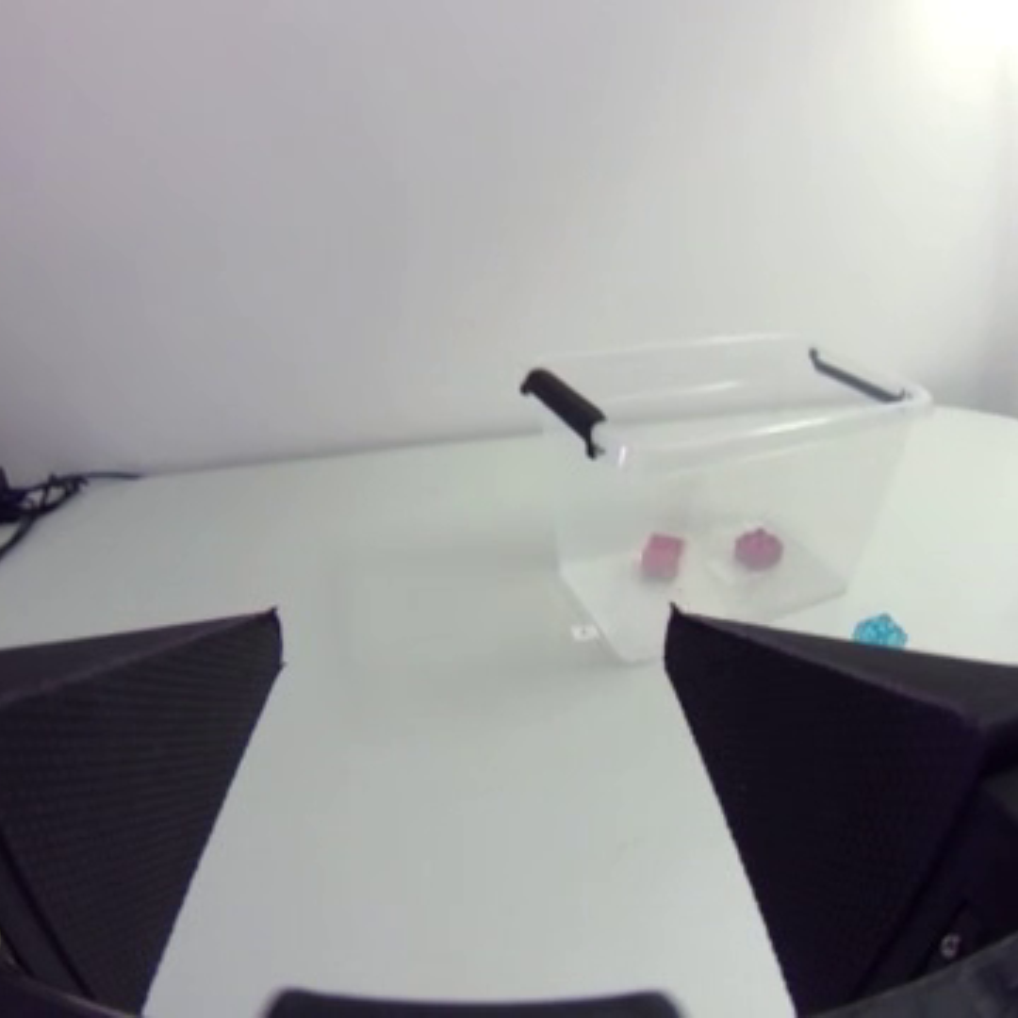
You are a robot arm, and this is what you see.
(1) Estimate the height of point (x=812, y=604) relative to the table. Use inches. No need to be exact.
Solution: About 0 inches
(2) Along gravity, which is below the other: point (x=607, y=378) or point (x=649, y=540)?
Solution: Point (x=649, y=540)
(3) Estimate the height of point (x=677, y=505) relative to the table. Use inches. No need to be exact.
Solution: About 5 inches
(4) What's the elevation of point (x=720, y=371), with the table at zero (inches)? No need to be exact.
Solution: About 6 inches
